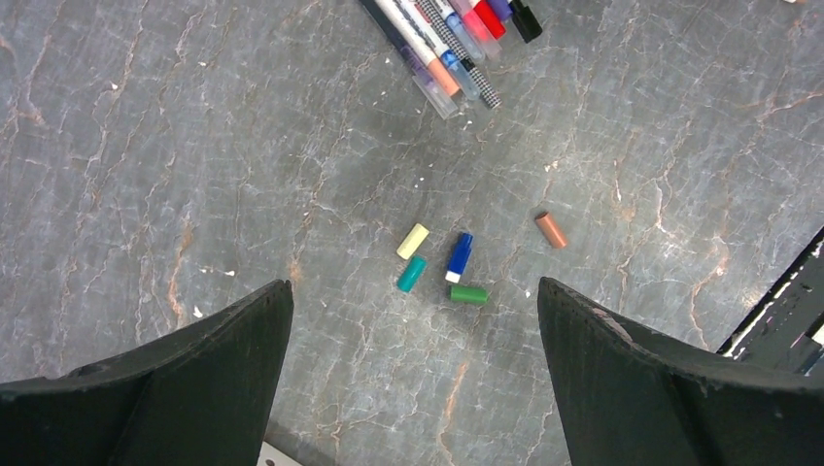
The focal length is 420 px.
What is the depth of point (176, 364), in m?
0.078
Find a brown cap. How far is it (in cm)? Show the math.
Location: (544, 222)
Endpoints: (540, 214), (563, 247)
Size in pixels = √((563 − 540)² + (247 − 214)²) = 40 px
Real size ≈ 3.3 cm
Distance from the camera = focal length × real size ÷ size in pixels = 420 × 3.3 ÷ 40 = 34.6 cm
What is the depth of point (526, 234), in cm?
35.3
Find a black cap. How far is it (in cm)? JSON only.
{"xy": [531, 21], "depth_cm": 33.1}
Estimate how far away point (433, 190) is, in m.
0.352
